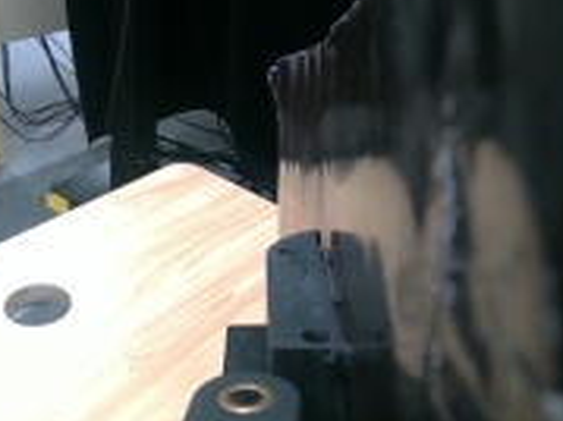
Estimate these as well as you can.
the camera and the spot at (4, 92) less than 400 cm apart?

yes

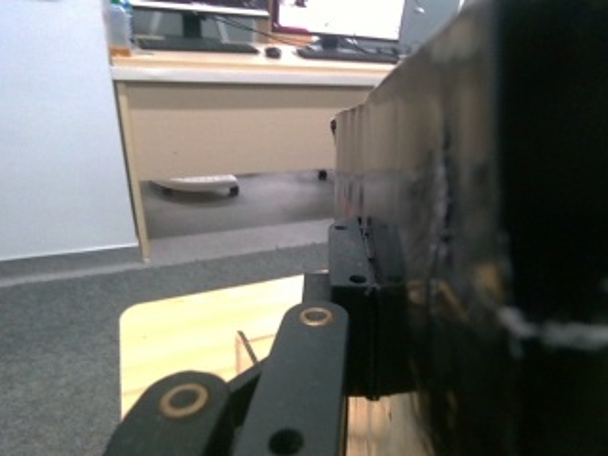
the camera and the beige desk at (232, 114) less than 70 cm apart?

no

